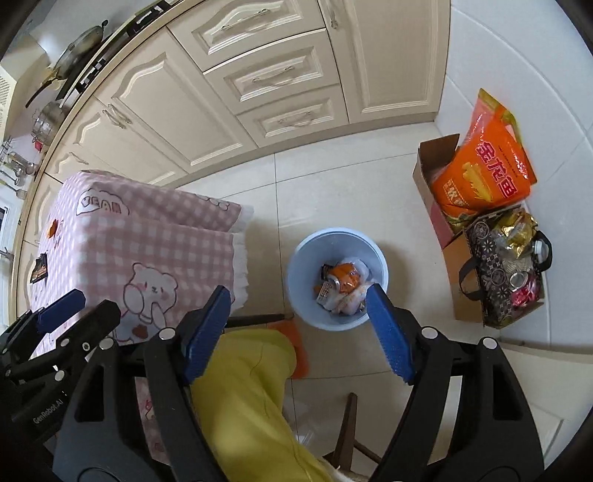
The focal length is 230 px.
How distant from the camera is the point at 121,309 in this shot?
0.572 ft

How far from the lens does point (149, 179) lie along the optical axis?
40.99 inches

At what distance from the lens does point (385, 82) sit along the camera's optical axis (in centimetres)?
65.4

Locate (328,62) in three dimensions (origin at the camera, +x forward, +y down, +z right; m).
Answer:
(0.582, -0.522, 0.096)

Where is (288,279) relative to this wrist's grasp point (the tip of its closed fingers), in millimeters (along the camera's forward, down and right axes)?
(418, 87, -23)

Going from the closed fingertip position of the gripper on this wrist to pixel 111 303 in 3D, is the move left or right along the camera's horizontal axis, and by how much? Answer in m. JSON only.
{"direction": "left", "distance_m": 0.116}

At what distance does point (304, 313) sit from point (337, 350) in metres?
0.30

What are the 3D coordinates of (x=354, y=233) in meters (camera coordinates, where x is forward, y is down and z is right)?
(0.534, 0.012, 0.135)

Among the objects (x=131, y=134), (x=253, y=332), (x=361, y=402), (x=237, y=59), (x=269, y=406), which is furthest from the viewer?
(x=131, y=134)

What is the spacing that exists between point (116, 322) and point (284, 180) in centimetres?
91.0

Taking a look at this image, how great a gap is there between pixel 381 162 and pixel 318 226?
37.2 centimetres

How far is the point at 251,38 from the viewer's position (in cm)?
47.4

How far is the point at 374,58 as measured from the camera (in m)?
0.56

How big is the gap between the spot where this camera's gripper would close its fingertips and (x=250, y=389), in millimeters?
266

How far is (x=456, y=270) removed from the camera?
56.9 cm

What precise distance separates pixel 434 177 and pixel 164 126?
41.21 inches

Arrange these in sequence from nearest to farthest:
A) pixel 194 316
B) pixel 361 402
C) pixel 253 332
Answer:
pixel 194 316 → pixel 253 332 → pixel 361 402

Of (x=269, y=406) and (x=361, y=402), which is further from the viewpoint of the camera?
(x=361, y=402)

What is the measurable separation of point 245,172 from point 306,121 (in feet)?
1.28

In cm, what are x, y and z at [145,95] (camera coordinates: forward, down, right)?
(56.8, -46.8, -53.8)

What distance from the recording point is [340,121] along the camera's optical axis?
84.9 cm

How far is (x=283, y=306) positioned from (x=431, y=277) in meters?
0.54

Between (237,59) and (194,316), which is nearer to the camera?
(194,316)

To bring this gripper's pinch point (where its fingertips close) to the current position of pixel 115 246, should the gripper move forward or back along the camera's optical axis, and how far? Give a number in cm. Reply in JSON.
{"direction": "forward", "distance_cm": 7.5}

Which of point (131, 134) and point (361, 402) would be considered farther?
point (131, 134)

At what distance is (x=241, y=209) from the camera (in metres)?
0.47

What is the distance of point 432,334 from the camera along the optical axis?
0.07 metres
